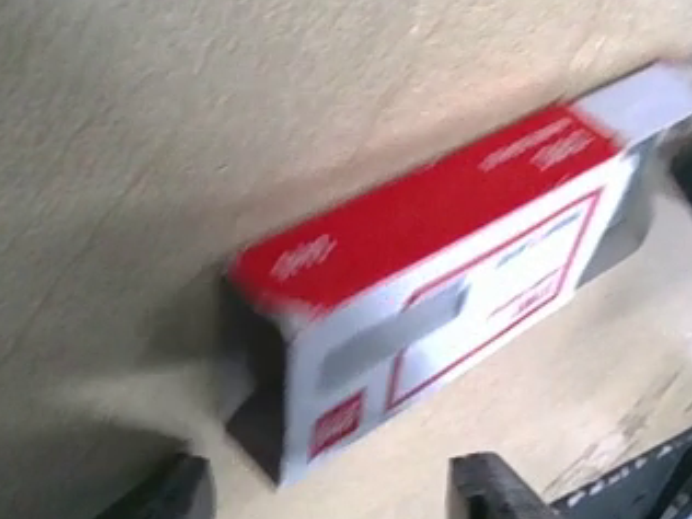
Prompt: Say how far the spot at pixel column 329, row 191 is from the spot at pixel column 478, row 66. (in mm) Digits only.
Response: 28

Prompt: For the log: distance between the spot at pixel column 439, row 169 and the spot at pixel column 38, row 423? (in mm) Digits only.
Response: 66

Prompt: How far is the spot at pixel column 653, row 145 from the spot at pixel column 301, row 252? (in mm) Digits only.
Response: 75

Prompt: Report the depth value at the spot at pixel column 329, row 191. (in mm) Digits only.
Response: 130

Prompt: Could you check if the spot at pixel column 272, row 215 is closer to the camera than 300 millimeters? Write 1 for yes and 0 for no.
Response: 1

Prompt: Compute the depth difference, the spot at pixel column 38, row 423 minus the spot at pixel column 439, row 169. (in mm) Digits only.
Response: -22

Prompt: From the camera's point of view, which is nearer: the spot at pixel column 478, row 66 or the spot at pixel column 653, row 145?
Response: spot at pixel column 478, row 66

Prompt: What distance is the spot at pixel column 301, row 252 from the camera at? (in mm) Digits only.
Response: 125

